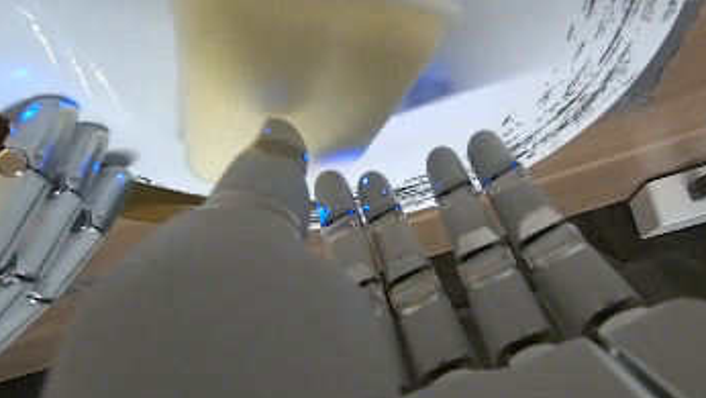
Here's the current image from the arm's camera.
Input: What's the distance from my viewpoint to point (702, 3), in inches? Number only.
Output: 8.0
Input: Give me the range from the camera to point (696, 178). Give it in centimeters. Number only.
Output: 43.0
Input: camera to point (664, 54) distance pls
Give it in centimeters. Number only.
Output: 23.6
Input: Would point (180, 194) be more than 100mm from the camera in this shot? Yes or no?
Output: Yes
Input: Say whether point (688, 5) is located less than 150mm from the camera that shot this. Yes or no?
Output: No
